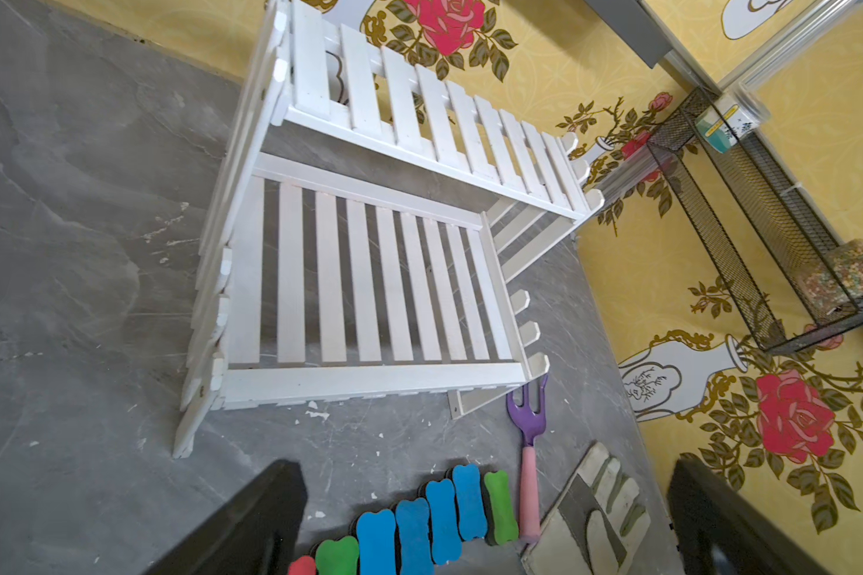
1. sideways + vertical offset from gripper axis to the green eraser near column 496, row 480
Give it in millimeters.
19 mm right, then 351 mm down
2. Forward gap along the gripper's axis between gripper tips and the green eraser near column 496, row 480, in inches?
9.9 in
